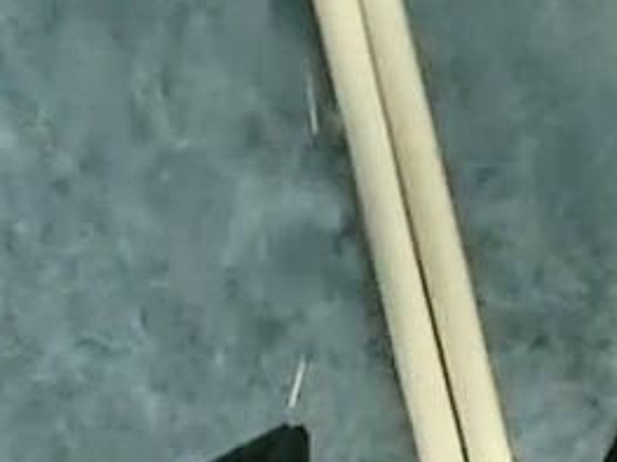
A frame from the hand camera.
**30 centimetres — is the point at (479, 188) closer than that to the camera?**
yep

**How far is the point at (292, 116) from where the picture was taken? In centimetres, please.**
around 14.0 centimetres

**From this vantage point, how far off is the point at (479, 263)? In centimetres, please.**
around 13.9 centimetres

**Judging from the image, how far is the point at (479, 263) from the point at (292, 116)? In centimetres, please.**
around 3.2 centimetres

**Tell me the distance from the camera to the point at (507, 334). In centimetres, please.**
around 13.9 centimetres

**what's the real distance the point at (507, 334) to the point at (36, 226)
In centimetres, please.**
around 6.3 centimetres

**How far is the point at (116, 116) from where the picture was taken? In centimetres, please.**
around 14.0 centimetres

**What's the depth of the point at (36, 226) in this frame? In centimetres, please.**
around 14.0 centimetres

